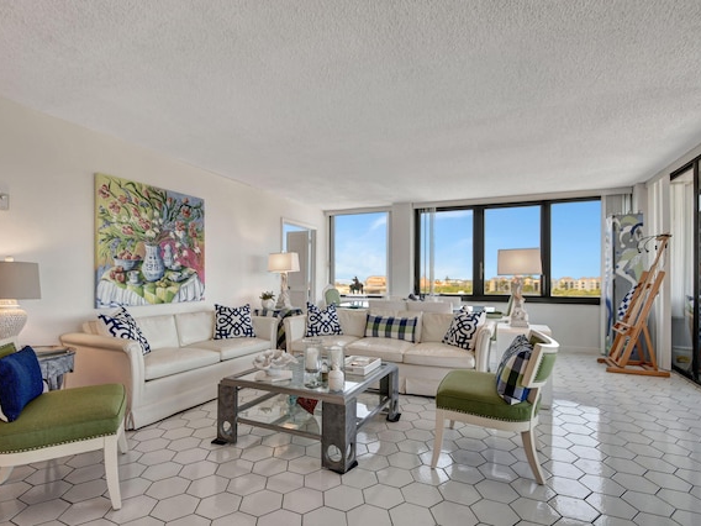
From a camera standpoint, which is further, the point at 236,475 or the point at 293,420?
the point at 293,420

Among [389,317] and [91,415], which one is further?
[389,317]

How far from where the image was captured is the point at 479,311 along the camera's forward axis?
13.9 ft

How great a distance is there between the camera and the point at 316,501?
2.04 m

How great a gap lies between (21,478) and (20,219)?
190 cm

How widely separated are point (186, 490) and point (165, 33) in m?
2.45

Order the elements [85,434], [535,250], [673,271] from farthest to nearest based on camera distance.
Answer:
[673,271]
[535,250]
[85,434]

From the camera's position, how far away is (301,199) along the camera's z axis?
6.64m

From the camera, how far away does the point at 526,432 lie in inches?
87.7

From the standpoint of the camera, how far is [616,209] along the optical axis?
18.8 ft

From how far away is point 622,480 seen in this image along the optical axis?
2.23 m

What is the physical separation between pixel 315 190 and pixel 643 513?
5074 millimetres

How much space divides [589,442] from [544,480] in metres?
0.78

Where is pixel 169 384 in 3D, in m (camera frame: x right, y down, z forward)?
(-1.48, 0.99, 3.28)

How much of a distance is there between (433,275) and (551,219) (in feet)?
6.86

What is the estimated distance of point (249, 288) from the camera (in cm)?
564

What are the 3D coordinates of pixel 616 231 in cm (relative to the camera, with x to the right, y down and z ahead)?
(363, -43, 531)

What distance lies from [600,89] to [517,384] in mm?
2087

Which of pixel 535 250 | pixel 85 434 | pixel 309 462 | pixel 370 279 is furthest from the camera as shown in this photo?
pixel 370 279

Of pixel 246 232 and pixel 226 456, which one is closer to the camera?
pixel 226 456

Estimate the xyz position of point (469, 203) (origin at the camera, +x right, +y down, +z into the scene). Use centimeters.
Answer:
(203, -102, 669)

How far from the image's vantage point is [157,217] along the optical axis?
4227 millimetres

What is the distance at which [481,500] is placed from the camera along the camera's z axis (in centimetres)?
204
